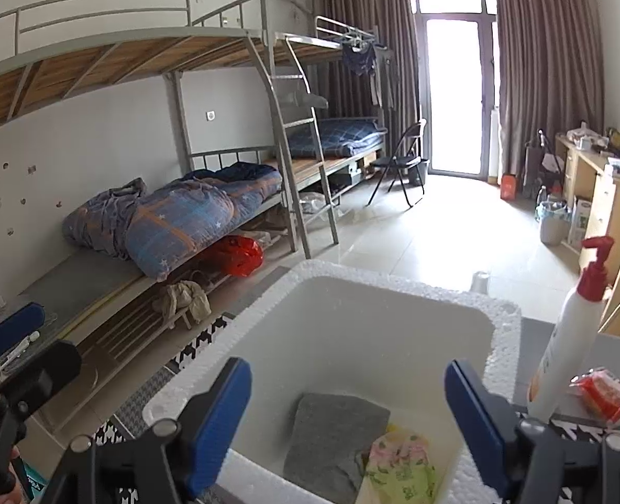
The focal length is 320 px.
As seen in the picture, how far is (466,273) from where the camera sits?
1785mm

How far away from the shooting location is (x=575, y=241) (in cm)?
177.7

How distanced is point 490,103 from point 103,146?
3.676 metres

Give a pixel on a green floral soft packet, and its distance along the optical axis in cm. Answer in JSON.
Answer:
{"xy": [402, 477], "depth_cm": 18.1}

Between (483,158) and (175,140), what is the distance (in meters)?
3.176

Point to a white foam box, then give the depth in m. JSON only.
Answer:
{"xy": [478, 498], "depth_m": 0.082}

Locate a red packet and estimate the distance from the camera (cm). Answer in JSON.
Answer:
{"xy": [606, 396], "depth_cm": 20.3}

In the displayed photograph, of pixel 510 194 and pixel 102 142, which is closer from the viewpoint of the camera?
pixel 102 142

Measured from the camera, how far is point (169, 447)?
0.065 meters

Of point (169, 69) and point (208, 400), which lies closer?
point (208, 400)

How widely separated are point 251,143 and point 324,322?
311.3 cm

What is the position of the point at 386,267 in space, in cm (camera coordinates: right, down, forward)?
(47.1, 9.7, 195.2)

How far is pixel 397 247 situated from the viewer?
7.089ft

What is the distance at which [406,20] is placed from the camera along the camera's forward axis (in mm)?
2773

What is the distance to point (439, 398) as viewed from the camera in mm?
215

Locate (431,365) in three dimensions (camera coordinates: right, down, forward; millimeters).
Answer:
(87, 82, 211)

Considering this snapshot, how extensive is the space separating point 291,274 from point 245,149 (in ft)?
6.518

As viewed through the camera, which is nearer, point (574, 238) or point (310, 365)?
point (310, 365)

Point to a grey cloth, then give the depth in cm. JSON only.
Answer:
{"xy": [331, 440], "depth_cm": 22.5}

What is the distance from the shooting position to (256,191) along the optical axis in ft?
5.832

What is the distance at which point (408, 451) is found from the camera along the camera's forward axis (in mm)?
199
